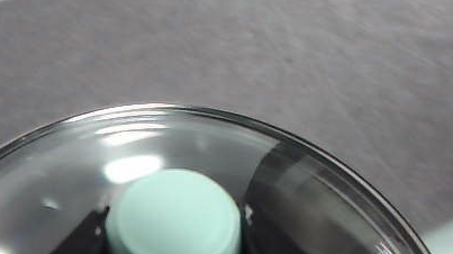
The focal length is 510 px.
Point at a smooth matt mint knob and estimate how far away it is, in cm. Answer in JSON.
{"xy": [172, 224], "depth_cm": 9.9}
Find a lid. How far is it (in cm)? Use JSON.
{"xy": [0, 218], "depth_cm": 15.5}
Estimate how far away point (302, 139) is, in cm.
17.5
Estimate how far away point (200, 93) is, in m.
0.422
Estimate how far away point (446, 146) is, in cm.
37.4
